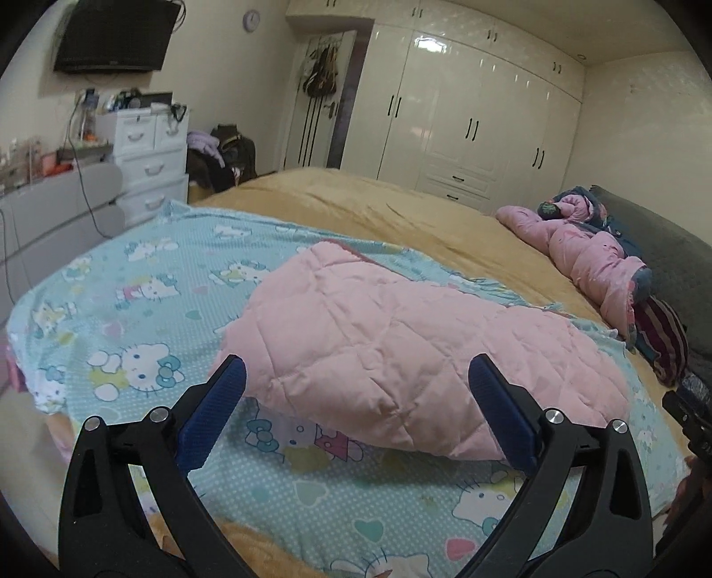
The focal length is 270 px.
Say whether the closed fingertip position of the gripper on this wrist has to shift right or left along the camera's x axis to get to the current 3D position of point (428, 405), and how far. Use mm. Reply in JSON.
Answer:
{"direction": "right", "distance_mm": 65}

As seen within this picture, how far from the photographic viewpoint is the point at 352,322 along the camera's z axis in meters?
0.28

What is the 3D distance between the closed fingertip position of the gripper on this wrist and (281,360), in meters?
0.11

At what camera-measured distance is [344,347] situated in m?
0.24

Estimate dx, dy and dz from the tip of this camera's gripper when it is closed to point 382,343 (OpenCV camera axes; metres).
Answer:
(0.026, 0.024, 0.130)

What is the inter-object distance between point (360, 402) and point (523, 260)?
1.12 meters

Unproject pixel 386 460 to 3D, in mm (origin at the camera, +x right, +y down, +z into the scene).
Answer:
(33, 189, 246)

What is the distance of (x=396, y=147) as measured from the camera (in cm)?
249.6

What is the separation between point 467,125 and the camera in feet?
7.39

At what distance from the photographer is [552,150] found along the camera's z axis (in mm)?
2145

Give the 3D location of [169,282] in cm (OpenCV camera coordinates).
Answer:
(-32.2, 0.0, 39.6)

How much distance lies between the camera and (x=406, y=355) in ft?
0.81

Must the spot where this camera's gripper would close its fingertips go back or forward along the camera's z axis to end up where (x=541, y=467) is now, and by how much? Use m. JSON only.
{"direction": "back", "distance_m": 0.086}

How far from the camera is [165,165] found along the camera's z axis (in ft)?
3.82

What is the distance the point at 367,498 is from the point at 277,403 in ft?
0.43

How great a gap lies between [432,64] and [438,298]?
9.187 ft

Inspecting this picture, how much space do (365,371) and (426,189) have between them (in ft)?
8.96

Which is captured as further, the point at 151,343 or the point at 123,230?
the point at 123,230

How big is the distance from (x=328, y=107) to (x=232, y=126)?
1159 mm

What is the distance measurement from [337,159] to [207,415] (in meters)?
2.99

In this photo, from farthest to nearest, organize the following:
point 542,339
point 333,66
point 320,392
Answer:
point 333,66 > point 542,339 > point 320,392

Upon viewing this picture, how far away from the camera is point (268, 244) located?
23.26 inches

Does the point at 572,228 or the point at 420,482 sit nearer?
the point at 420,482

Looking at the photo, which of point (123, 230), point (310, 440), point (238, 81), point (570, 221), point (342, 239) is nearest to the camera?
point (310, 440)

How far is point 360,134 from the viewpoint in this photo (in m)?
2.48

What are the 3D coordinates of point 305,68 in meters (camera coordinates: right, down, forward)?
(-0.613, -2.598, 2.522)

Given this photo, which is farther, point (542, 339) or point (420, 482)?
point (542, 339)
